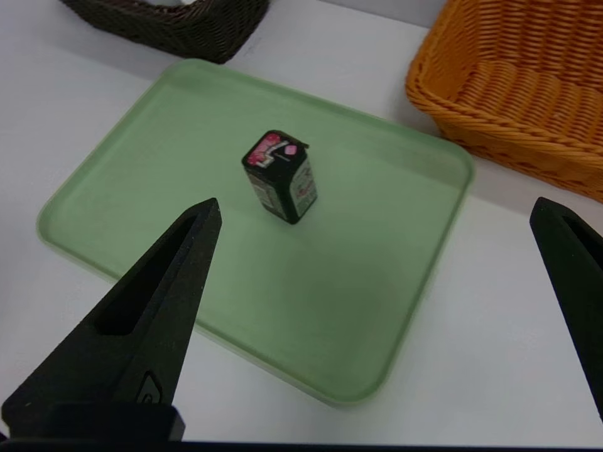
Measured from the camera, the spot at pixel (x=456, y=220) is 371 mm away.
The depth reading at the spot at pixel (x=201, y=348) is 357 mm.
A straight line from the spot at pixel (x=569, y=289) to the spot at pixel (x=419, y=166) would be 324 mm long.
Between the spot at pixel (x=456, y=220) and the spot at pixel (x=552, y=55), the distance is 220 mm.
